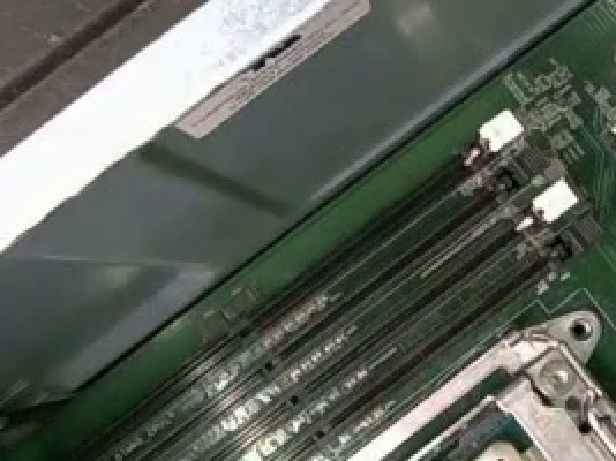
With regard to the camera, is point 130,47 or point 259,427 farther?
point 259,427

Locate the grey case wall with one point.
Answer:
(411, 121)

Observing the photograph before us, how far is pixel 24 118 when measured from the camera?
8.3 centimetres

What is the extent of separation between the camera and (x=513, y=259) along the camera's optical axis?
220 mm

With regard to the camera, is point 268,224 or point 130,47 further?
point 268,224

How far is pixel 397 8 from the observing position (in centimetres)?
13.5

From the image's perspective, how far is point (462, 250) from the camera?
0.22m

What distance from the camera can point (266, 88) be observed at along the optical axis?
0.13m

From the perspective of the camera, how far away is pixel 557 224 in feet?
0.70

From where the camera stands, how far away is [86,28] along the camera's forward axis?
8.2 cm

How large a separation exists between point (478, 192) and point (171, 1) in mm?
147

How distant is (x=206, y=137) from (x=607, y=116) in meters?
0.12

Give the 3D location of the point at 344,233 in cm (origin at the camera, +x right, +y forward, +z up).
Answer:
(0.9, 22.7, -0.1)

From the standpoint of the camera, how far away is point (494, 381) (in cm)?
21.9

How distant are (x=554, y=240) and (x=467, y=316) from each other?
0.03 metres

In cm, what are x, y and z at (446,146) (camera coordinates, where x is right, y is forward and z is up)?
(3.4, 22.3, 2.1)

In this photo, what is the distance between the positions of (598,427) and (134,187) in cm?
13.2
